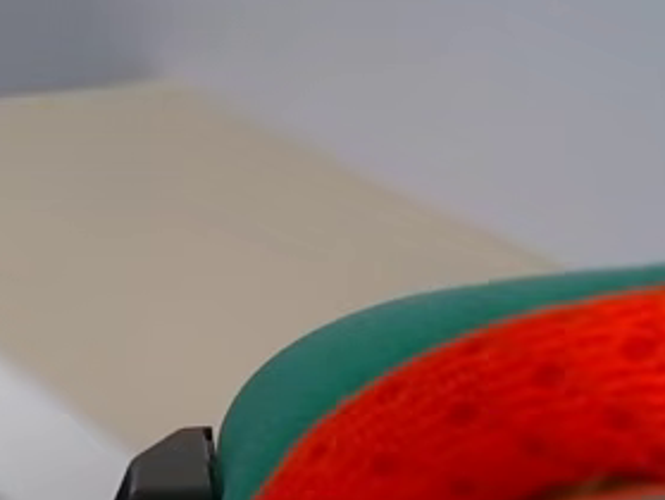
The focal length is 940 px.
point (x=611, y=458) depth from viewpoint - 7.2 cm
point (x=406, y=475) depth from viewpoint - 6.8 cm
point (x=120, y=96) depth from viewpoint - 81.1 cm
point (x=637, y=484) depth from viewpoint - 7.2 cm
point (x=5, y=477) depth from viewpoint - 32.9 cm
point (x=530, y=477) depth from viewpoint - 7.1 cm
